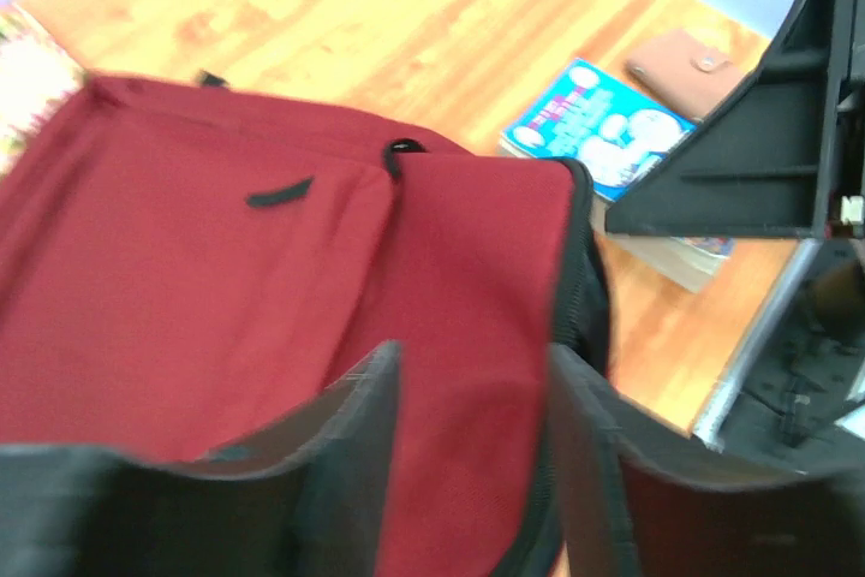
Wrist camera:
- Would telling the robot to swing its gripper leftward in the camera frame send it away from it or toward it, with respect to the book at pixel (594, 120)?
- away from it
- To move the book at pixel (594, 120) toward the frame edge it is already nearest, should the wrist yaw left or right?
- left
